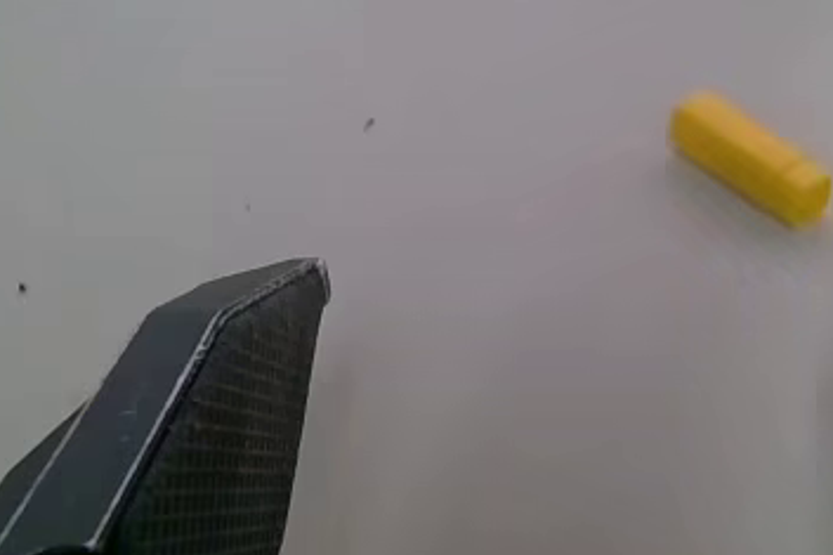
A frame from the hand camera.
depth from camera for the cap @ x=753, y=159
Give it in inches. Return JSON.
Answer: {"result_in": 6.7}
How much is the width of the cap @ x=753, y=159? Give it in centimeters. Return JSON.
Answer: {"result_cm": 1.3}
